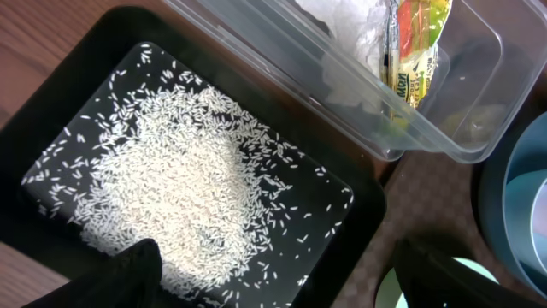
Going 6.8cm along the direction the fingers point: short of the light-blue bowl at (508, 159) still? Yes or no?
yes
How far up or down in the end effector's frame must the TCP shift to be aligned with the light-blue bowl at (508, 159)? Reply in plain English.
For the arm to point straight at the light-blue bowl at (508, 159), its up/down shift in the end effector's frame is 4.7cm down.
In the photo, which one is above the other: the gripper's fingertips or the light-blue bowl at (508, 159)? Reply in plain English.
In the photo, the light-blue bowl at (508, 159) is above the gripper's fingertips.
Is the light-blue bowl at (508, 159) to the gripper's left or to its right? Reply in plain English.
The light-blue bowl at (508, 159) is positioned to the gripper's right.
